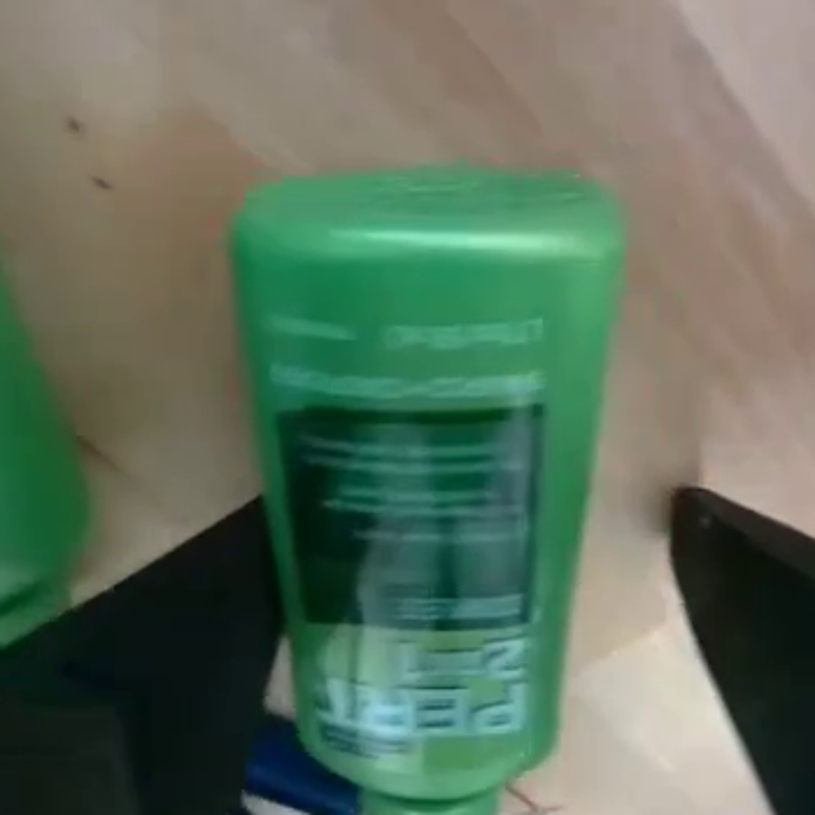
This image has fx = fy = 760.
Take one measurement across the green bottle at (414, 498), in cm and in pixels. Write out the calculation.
Actual span ≈ 3.5 cm
Endpoints: (264, 498), (585, 498)
Span in the image = 585 − 264 = 321 px
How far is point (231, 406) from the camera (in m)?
0.097
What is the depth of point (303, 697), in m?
0.096
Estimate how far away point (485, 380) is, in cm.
7.0
